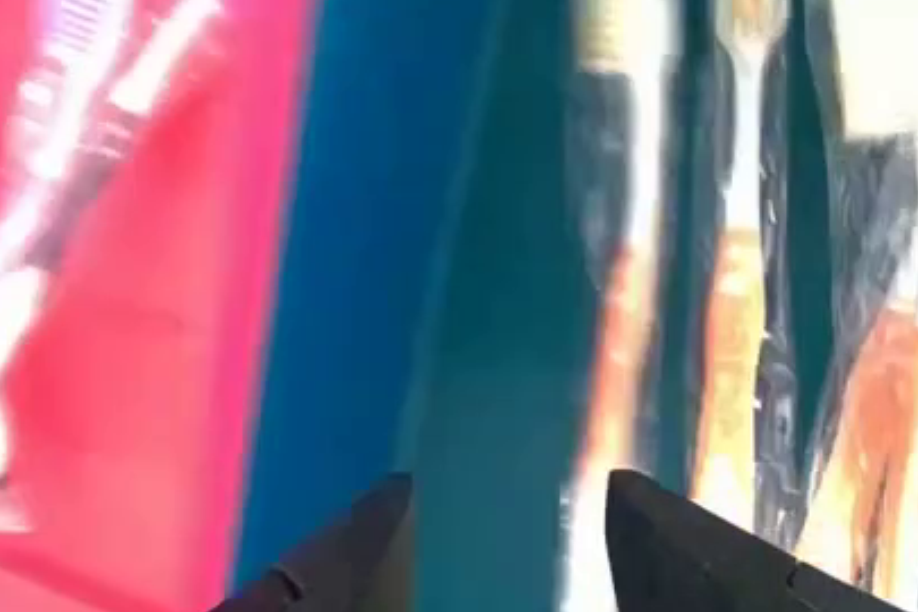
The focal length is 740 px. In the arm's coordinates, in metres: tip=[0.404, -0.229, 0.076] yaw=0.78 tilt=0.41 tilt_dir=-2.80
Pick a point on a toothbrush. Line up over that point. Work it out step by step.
Toothbrush: pixel (740, 347)
Where the gripper would land: (607, 417)
Error right in the image ≈ 0.027 m
Error up in the image ≈ 0.017 m
Image right, in the arm's axes = (cos(yaw), sin(yaw)) = (cos(0.78), sin(0.78)) = (0.711, 0.703)
Image up, in the arm's axes = (-sin(yaw), cos(yaw)) = (-0.703, 0.711)
Move = error right × image right + error up × image up = 0.027 × (0.711, 0.703) + 0.017 × (-0.703, 0.711) = (0.007, 0.031) m
Target = tip + move = (0.404, -0.229) + (0.007, 0.031) = (0.411, -0.198) m
Length of the move = √(0.007² + 0.031²) = 0.032 m
Lined up already (within 0.02 m)? 0.032 ≥ 0.02, so no
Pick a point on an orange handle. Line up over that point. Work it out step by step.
Orange handle: pixel (724, 468)
Where the gripper would land: (607, 417)
Error right in the image ≈ 0.026 m
Error up in the image ≈ -0.010 m
Image right, in the arm's axes = (cos(yaw), sin(yaw)) = (cos(0.78), sin(0.78)) = (0.711, 0.703)
Image up, in the arm's axes = (-sin(yaw), cos(yaw)) = (-0.703, 0.711)
Move = error right × image right + error up × image up = 0.026 × (0.711, 0.703) + (-0.010) × (-0.703, 0.711) = (0.026, 0.011) m
Target = tip + move = (0.404, -0.229) + (0.026, 0.011) = (0.430, -0.218) m
Length of the move = √(0.026² + 0.011²) = 0.028 m
Lined up already (within 0.02 m)? 0.028 ≥ 0.02, so no
